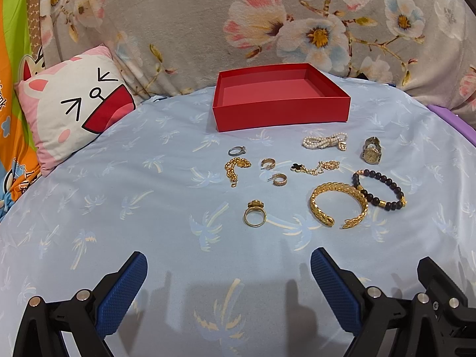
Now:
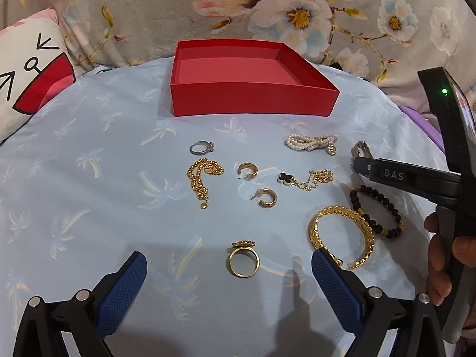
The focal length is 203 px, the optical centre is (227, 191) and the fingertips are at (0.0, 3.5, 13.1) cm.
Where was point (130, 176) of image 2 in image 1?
[183, 170]
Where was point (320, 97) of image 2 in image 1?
[335, 105]
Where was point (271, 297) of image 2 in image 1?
[272, 240]
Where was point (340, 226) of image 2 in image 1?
[338, 198]
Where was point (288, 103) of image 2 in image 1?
[309, 114]
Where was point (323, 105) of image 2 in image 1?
[339, 111]
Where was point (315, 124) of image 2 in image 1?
[332, 128]
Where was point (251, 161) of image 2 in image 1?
[271, 157]
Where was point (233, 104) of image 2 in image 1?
[264, 119]
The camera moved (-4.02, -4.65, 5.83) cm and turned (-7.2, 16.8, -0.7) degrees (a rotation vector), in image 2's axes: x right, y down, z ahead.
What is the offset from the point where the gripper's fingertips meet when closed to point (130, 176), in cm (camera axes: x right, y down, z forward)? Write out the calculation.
Match in image 1: (183, 170)
Lens distortion: small
With the camera's turn undone = (183, 170) rotated by (7.2, -16.8, 0.7) degrees = (113, 138)
Disparity in y = 138 - 176 = -38 px
Pixels from centre = 138 - 191 = -53 px
Depth = (focal length * move down - pixels from centre * move ahead) / disparity = (203 * (-4.65) - (-53) * 5.83) / (-38) = (-943.95 - (-308.99)) / (-38) = -634.96 / (-38) = 16.7 cm
Right of the camera: about -8.7 cm
Down from the camera: about -1.4 cm
Offset = (right, down, depth) - fingertips = (-8.7, -1.4, 16.7) - (0.0, 3.5, 13.1) = (-8.7, -4.9, 3.6) cm
Between the fingers? no
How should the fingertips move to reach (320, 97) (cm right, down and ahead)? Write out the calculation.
Match in image 1: (335, 105)
Lens distortion: too large to triangulate
Depth: about 25.0 cm
Right of the camera: about 13.5 cm
Down from the camera: about -13.7 cm
Offset = (right, down, depth) - fingertips = (13.5, -13.7, 25.0) - (0.0, 3.5, 13.1) = (13.5, -17.2, 11.9) cm
Between the fingers? no
